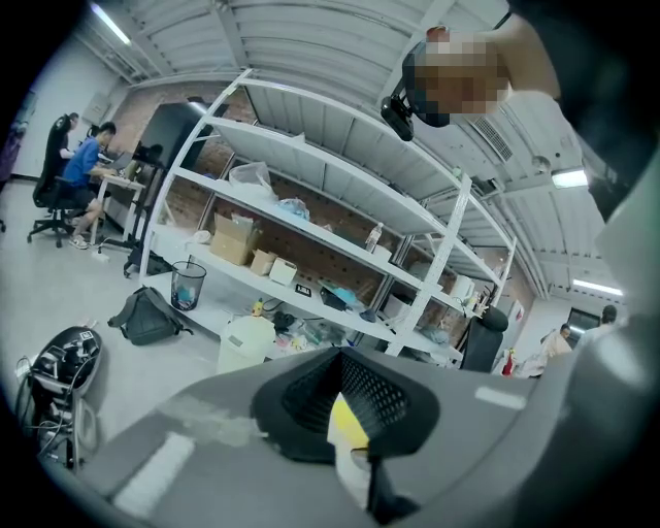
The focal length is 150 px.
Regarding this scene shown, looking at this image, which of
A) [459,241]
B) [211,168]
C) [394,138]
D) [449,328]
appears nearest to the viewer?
[394,138]

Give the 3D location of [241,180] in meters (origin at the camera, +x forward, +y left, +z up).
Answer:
(0.857, 0.602, 0.566)

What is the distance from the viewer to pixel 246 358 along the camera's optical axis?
1.862ft

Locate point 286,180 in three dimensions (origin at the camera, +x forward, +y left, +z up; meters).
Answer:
(1.314, 0.445, 0.808)

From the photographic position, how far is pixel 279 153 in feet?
2.983

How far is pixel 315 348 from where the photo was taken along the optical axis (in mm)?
1068

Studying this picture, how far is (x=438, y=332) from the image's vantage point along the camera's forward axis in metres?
1.165

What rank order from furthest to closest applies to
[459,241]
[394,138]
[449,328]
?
[449,328] → [459,241] → [394,138]

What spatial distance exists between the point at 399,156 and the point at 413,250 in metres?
0.910

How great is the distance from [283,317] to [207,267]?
0.871 metres

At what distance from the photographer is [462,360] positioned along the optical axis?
818mm

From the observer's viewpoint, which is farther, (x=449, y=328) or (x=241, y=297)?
(x=449, y=328)

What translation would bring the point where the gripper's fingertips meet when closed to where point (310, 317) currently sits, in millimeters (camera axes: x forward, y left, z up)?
(1257, 216, -401)

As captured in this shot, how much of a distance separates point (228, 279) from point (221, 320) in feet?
1.716

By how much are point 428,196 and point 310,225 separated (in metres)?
1.179

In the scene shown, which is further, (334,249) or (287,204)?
(334,249)

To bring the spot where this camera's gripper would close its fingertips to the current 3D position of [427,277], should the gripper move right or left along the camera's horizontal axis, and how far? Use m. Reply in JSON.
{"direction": "right", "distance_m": 0.615}

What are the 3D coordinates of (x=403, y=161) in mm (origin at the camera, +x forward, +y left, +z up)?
(1002, -536, 814)

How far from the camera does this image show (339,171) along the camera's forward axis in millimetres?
885

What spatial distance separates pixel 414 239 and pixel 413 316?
82.7 centimetres

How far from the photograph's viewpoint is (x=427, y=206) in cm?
142.1

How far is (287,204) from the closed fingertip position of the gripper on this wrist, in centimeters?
84.0

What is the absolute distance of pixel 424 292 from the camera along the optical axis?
3.087 ft

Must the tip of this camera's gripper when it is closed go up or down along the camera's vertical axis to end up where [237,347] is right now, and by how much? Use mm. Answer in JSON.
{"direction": "down", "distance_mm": 287}

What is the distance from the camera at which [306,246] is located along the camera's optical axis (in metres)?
1.420

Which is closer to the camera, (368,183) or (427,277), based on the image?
(368,183)

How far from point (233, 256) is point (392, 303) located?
1372 mm
